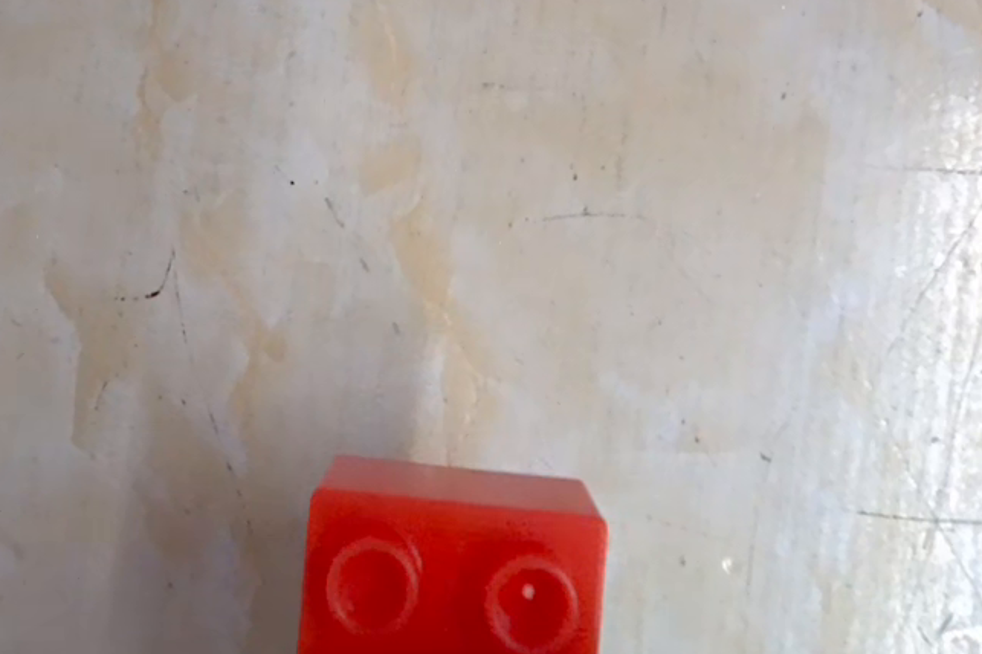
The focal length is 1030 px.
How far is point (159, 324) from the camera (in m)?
0.172
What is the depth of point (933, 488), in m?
0.166
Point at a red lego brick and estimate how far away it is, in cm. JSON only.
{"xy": [454, 564], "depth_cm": 10.7}
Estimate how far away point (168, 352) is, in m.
0.172
